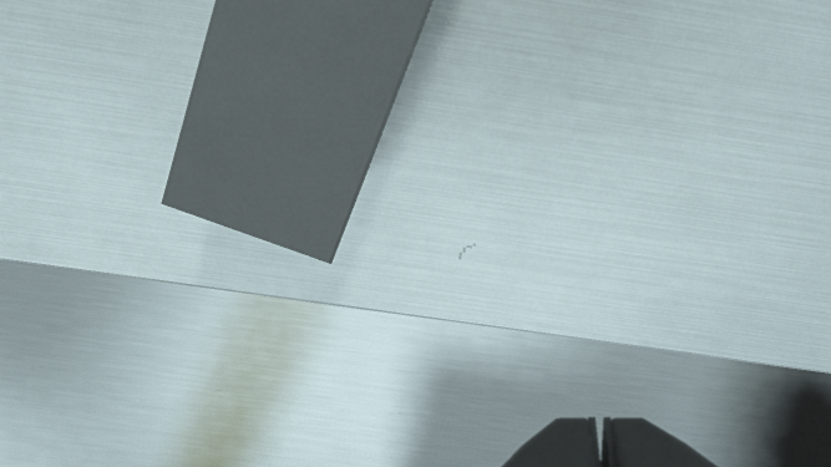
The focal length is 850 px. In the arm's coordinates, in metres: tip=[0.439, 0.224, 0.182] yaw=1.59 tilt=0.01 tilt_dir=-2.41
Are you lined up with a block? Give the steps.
Block: at (305, 65)
Spot straight below the gripper: (566, 153)
Gap right in the image ≈ -0.047 m
Gap up in the image ≈ 0.034 m
Image right, in the arm's axes = (cos(yaw), sin(yaw)) = (cos(1.59), sin(1.59)) = (-0.019, 1.000)
Image up, in the arm's axes = (-sin(yaw), cos(yaw)) = (-1.000, -0.019)
Move = gap right * image right + gap up * image up = -0.047 * (-0.019, 1.000) + 0.034 * (-1.000, -0.019) = (-0.033, -0.048) m
Target = tip + move = (0.439, 0.224) + (-0.033, -0.048) = (0.406, 0.176) m
Distance to move = sqrt((-0.033)^2 + (-0.048)^2) = 0.058 m
Lined up (within 0.02 m)? 0.058 >= 0.02, so no
